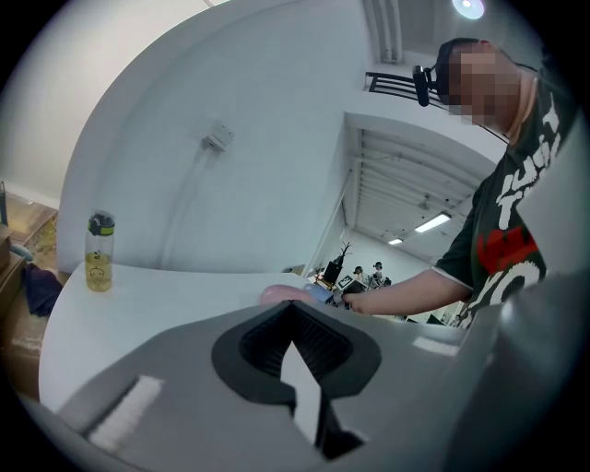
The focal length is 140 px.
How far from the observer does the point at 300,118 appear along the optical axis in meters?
0.689

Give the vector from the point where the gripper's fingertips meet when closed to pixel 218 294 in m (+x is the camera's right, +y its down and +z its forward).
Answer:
(-0.269, 0.153, 0.312)

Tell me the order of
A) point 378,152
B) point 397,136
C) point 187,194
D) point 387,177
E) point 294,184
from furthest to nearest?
1. point 387,177
2. point 378,152
3. point 397,136
4. point 294,184
5. point 187,194

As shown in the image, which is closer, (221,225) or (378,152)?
(221,225)

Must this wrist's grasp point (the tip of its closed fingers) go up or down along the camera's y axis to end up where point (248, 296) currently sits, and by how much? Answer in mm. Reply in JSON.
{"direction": "down", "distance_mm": 190}

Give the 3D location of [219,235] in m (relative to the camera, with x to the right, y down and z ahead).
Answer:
(-0.332, 0.004, 0.579)

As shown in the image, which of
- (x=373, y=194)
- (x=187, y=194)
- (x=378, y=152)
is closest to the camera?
(x=187, y=194)

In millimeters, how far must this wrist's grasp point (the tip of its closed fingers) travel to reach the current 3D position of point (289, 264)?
1353

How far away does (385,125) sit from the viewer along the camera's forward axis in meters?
1.003

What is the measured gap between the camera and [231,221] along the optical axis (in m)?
0.611

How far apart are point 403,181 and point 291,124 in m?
2.279

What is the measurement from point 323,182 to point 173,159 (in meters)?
1.281

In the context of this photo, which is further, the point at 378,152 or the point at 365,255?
the point at 365,255

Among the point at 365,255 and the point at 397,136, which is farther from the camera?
the point at 365,255

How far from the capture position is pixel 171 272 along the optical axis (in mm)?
376

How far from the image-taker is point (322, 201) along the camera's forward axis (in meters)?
1.562

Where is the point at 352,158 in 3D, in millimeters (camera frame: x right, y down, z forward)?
(838, -1103, 1766)

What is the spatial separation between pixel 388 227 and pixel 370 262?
1.468 metres

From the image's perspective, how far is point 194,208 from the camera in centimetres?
43.5

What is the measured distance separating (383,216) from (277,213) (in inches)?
151.08

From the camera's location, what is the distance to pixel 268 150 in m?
0.617

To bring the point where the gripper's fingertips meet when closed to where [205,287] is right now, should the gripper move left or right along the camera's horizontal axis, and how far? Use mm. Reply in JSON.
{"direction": "left", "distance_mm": 316}

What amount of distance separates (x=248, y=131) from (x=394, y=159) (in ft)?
6.728

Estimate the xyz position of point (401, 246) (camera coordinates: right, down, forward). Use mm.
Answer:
(4108, 456, 4555)

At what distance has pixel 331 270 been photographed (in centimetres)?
362.8

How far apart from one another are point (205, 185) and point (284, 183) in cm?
49.6

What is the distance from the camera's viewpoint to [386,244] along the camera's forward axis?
484.6 centimetres
